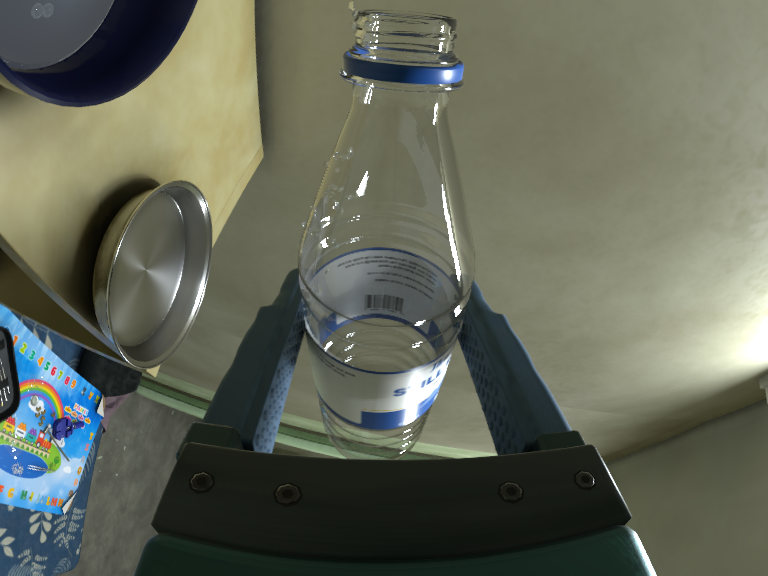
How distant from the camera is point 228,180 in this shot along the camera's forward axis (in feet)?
0.970

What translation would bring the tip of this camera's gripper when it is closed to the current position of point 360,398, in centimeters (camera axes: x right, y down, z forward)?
(-0.8, 4.2, -3.3)

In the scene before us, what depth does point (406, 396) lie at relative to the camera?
135mm

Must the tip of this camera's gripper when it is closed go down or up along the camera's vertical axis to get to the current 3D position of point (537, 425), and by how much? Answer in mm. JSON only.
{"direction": "down", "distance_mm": 34}

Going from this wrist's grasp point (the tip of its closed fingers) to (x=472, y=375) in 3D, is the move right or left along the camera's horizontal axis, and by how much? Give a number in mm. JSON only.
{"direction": "right", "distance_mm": 32}

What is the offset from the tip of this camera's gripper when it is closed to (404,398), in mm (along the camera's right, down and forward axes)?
(9, 42, -32)

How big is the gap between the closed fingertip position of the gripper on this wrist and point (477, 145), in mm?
227

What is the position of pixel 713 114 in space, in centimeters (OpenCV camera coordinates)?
(30.3, -16.0, 21.4)

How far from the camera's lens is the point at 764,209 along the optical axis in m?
0.266

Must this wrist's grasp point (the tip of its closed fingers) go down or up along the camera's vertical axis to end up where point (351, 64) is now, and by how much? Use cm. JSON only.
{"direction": "up", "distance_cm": 5.1}

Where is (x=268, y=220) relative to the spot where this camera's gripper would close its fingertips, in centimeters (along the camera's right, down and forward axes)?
(-15.7, -9.2, 31.5)

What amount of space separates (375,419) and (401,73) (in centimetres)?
12.7

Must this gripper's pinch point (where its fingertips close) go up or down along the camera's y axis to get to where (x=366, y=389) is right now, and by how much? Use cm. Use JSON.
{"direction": "down", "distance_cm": 3.7}

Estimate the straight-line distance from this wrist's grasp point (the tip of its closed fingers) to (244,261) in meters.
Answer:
0.482

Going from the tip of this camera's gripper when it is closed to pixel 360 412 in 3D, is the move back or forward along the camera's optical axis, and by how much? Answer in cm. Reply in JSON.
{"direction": "back", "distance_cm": 2.5}

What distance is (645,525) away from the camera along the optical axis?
1.107 meters

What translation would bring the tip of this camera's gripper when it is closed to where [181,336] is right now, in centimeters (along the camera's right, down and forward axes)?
(-13.4, 3.3, 5.1)

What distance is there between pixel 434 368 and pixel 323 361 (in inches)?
1.59

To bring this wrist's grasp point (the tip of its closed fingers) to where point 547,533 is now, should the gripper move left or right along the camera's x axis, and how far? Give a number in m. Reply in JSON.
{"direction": "right", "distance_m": 0.027}
